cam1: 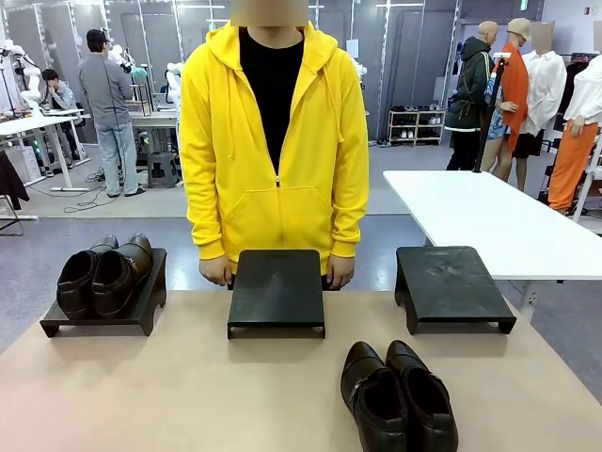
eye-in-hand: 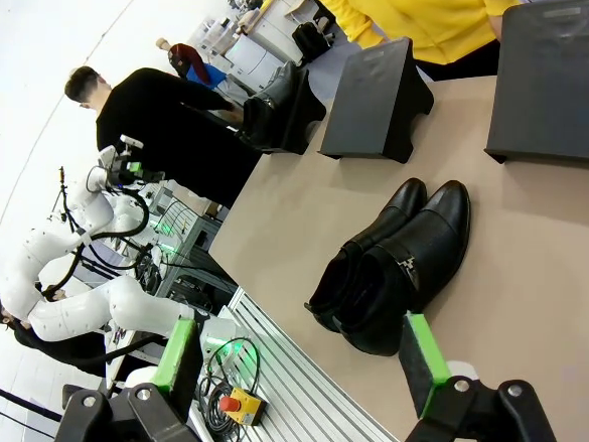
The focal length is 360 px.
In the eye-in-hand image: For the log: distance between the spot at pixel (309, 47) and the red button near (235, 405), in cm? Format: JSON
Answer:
{"value_cm": 367}
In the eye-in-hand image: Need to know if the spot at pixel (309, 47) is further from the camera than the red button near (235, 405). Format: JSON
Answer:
{"value": true}
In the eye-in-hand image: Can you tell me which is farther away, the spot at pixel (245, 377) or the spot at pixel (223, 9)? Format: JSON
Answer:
{"value": "spot at pixel (223, 9)"}
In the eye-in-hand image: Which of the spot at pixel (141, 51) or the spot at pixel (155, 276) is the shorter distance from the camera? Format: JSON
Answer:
{"value": "spot at pixel (155, 276)"}
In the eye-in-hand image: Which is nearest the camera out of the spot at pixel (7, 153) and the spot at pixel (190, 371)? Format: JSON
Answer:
{"value": "spot at pixel (190, 371)"}
